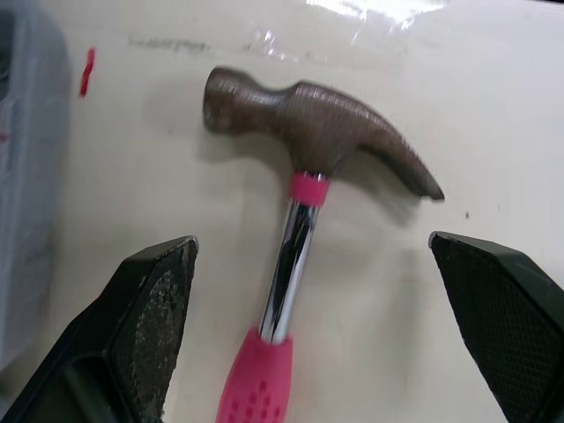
How far is the spot at pixel 250,84 from me, looking through this camera (cm)? Answer in a sentence.
=> From the lens, the spot at pixel 250,84 is about 10 cm away.
Find the distance between the spot at pixel 276,250 and the camera. (Unit: cm) Answer in a sentence.
=> From the lens, the spot at pixel 276,250 is about 11 cm away.
What is the distance between the camera and the hammer at 307,188 (cm)? Answer in a sentence.
=> In camera coordinates, the hammer at 307,188 has a depth of 11 cm.
Which is more close to camera, the spot at pixel 541,375 or the spot at pixel 124,85? Answer in a sentence.
=> Between the spot at pixel 541,375 and the spot at pixel 124,85, the one closer to the camera is the spot at pixel 541,375.
